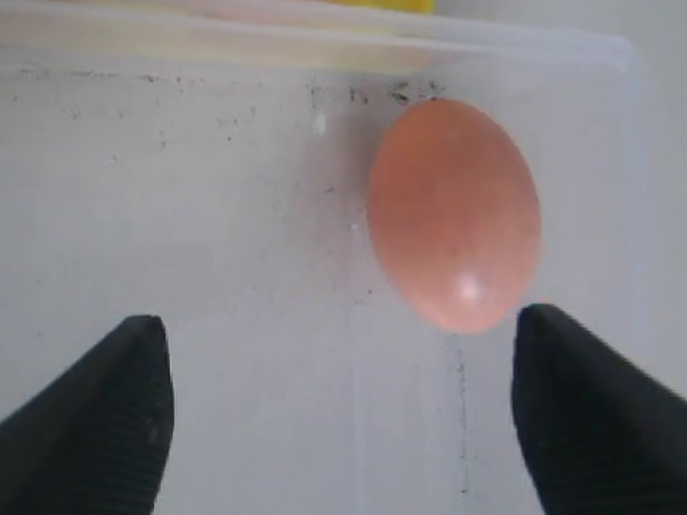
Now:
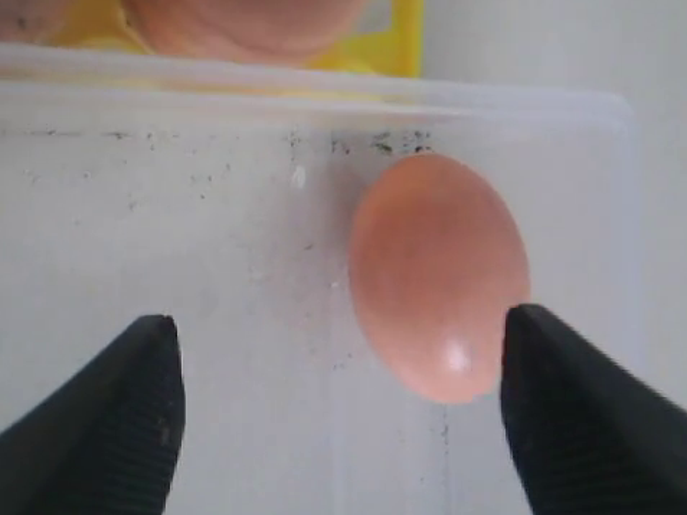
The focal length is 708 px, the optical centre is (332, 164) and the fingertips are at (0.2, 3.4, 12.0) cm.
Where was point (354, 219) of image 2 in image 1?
[371, 160]
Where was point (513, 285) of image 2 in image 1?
[524, 222]
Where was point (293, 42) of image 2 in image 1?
out of view
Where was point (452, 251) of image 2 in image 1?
[466, 188]
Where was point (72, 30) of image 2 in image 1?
out of view
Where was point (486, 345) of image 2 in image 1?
[497, 276]
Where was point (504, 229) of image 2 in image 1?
[516, 169]
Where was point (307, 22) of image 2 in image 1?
out of view
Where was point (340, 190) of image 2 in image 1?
[359, 136]
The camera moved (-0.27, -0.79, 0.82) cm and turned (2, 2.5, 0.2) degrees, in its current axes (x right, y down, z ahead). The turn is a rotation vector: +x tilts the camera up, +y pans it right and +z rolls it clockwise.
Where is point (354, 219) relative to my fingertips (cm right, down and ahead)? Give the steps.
In image 1: (371, 160)
Lens distortion: small
With the camera's turn undone = (371, 160) rotated by (-2, -2.5, -0.2) degrees = (340, 185)
Shift in y = 185 - 219 = -34 px
Pixels from centre = 185 - 164 = 21 px
Depth = (focal length * move down - pixels from centre * move ahead) / shift = (708 * (-0.79) - 21 * 0.82) / (-34) = (-559.32 - 17.22) / (-34) = -576.54 / (-34) = 17.0 cm
Right of the camera = (x - centre x) * depth / focal length = (354 - 332) * 17.0 / 708 = 0.5 cm
Down from the camera = (y - centre y) * depth / focal length = (219 - 164) * 17.0 / 708 = 1.3 cm
From the fingertips = (right, down, depth) - fingertips = (0.5, 1.3, 17.0) - (0.2, 3.4, 12.0) = (0.3, -2.1, 5.0) cm
Would the fingertips close on that exact spot? no
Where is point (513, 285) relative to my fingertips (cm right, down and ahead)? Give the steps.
In image 1: (524, 222)
Lens distortion: small
With the camera's turn undone = (524, 222) rotated by (-2, -2.5, -0.2) degrees = (492, 246)
Shift in y = 246 - 285 = -39 px
Pixels from centre = 246 - 164 = 82 px
Depth = (focal length * move down - pixels from centre * move ahead) / shift = (708 * (-0.79) - 82 * 0.82) / (-39) = (-559.32 - 67.24) / (-39) = -626.56 / (-39) = 16.1 cm
Right of the camera = (x - centre x) * depth / focal length = (513 - 332) * 16.1 / 708 = 4.1 cm
Down from the camera = (y - centre y) * depth / focal length = (285 - 164) * 16.1 / 708 = 2.8 cm
From the fingertips = (right, down, depth) - fingertips = (4.1, 2.8, 16.1) - (0.2, 3.4, 12.0) = (3.9, -0.6, 4.1) cm
Would the fingertips close on that exact spot? no
